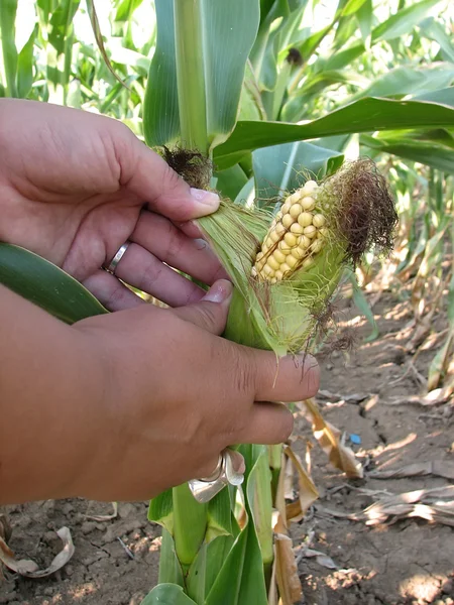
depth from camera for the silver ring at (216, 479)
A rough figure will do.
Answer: 22 in.
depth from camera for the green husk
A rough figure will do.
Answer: 21 in.
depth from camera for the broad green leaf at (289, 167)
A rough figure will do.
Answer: 25 in.
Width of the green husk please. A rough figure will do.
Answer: 3 in.
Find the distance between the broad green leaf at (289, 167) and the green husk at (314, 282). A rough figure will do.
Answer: 6 in.
